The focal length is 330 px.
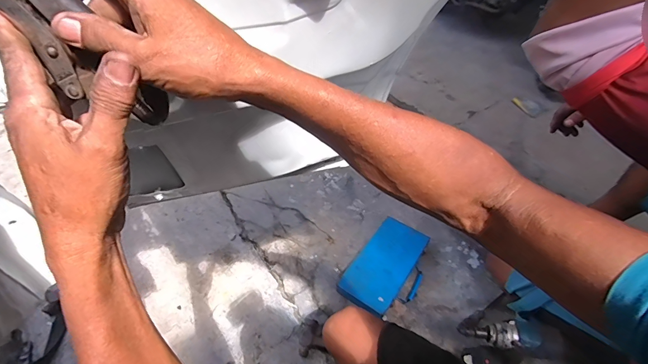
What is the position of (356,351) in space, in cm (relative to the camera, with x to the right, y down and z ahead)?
(5.8, 30.3, 59.4)

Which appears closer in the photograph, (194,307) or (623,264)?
(623,264)

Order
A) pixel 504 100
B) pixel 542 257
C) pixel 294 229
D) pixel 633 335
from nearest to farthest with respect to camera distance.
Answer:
pixel 633 335 < pixel 542 257 < pixel 294 229 < pixel 504 100

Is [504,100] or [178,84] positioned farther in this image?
[504,100]

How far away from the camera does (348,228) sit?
1.102 meters

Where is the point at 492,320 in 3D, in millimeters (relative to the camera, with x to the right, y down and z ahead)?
(442, 364, 872)

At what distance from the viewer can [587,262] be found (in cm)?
22.0

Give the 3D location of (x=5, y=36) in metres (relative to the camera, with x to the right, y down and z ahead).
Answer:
(-0.204, -0.093, 0.213)

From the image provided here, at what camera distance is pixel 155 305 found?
0.947 meters

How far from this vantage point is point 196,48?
223 mm

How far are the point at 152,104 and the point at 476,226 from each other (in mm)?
304

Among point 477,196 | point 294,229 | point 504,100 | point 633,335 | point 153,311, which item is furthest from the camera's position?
point 504,100

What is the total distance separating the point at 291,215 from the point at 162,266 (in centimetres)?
43.4

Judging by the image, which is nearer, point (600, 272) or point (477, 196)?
point (600, 272)

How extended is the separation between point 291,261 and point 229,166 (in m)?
0.622

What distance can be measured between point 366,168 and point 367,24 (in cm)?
16.7

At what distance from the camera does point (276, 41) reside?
32.7 cm

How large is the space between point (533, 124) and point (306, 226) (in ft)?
3.568

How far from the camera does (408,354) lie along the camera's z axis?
0.575 m

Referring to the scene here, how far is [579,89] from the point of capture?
33.8 cm

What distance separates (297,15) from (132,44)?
0.155 meters

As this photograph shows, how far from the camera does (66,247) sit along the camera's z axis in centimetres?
20.9

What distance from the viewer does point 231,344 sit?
869 mm
